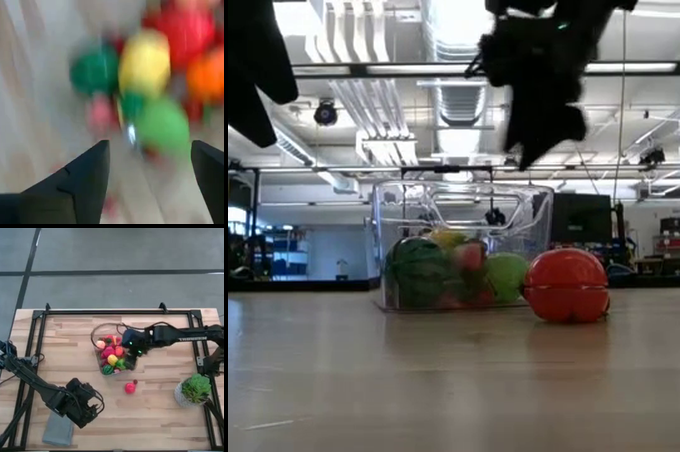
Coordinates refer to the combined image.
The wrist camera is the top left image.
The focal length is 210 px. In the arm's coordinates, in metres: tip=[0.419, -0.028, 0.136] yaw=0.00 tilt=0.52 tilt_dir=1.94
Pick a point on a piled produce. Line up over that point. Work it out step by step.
Piled produce: pixel (163, 70)
Going straight down, the gripper lands at: (168, 145)
Error right in the image ≈ 0.000 m
Error up in the image ≈ 0.066 m
Image right, in the arm's axes = (cos(yaw), sin(yaw)) = (cos(0.00), sin(0.00)) = (1.000, 0.000)
Image up, in the arm's axes = (-sin(yaw), cos(yaw)) = (0.000, 1.000)
Move = error right × image right + error up × image up = 0.000 × (1.000, 0.000) + 0.066 × (0.000, 1.000) = (0.000, 0.066) m
New position = tip + move = (0.419, -0.028) + (0.000, 0.066) = (0.419, 0.038) m
Distance to move = √(0.000² + 0.066²) = 0.066 m
Lined up to begin with (within 0.02 m)? 0.066 ≥ 0.02, so no
